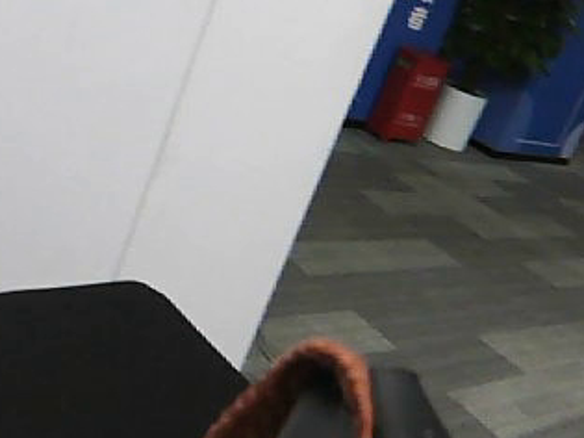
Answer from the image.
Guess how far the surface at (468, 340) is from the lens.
around 3.27m
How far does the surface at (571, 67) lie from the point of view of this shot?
around 6.11m
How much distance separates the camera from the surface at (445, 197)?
around 4.76m
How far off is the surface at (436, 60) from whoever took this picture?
around 5.39m
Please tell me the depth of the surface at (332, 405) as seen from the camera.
around 0.11m
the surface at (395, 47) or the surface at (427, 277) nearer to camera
the surface at (427, 277)
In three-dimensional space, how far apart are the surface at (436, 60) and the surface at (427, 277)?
around 2.10m
